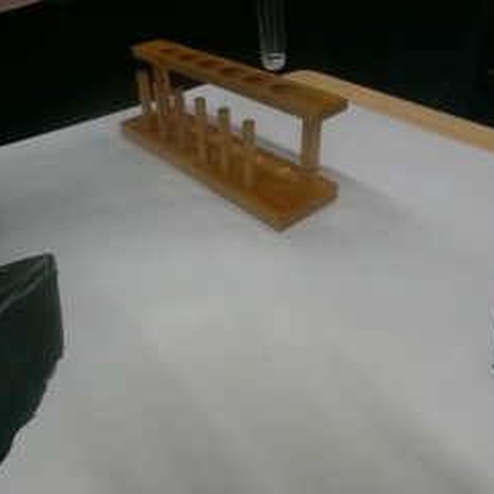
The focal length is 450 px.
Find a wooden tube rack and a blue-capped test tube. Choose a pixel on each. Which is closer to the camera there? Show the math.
Wooden tube rack: at (276, 188), depth ≈ 36.0 cm
Blue-capped test tube: at (272, 46), depth ≈ 25.8 cm
Comparison: 25.8 < 36.0
Answer: blue-capped test tube
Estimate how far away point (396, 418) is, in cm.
21.9
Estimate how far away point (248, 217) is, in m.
0.36
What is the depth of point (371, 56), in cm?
146.4
